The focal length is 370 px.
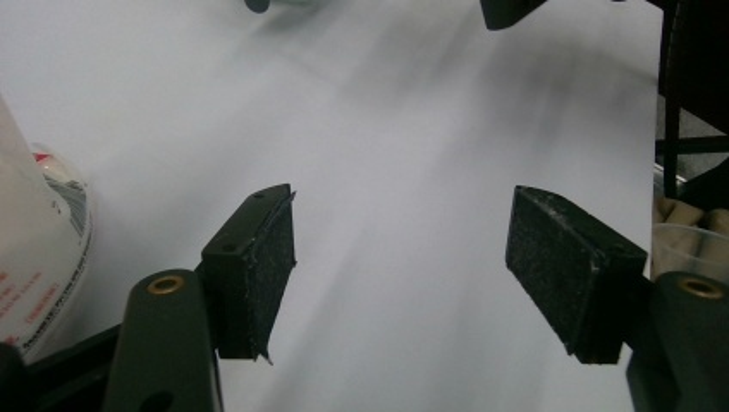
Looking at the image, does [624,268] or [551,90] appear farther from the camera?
[551,90]

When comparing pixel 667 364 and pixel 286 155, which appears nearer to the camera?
pixel 667 364

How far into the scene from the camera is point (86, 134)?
0.192 meters

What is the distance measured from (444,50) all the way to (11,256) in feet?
0.905

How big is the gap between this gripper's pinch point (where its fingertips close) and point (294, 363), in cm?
9.8

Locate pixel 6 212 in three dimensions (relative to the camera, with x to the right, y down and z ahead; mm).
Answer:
(-97, 2, 100)

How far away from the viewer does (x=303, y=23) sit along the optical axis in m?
0.263

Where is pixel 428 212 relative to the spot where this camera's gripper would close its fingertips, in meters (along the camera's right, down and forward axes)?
(0.028, 0.002, 0.108)

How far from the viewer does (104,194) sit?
0.593 ft

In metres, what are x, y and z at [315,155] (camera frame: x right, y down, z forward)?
(-0.029, -0.030, 0.218)

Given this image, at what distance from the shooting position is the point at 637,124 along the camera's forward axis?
0.299 meters

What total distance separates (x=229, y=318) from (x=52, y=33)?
24.1 cm

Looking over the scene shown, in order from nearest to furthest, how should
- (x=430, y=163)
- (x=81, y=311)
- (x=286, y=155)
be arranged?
(x=81, y=311) → (x=286, y=155) → (x=430, y=163)

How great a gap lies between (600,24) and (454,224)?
276mm

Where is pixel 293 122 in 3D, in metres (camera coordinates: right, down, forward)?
(-0.043, -0.050, 0.224)

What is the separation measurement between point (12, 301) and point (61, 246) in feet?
0.064

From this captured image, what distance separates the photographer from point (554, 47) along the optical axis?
31.6 centimetres

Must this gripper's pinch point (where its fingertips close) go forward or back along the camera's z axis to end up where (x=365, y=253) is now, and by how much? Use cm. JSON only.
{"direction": "forward", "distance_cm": 8.7}

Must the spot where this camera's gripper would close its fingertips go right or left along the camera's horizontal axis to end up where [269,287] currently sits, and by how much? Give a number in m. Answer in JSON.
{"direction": "left", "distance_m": 0.031}

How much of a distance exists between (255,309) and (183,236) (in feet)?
0.413

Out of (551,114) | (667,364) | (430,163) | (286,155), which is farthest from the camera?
(551,114)

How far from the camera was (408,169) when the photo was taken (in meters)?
0.229

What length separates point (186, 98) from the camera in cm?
21.5

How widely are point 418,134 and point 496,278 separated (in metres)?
0.101

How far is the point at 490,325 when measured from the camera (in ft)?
0.651

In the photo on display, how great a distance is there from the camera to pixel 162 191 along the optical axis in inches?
7.40

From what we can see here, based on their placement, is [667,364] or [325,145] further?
[325,145]
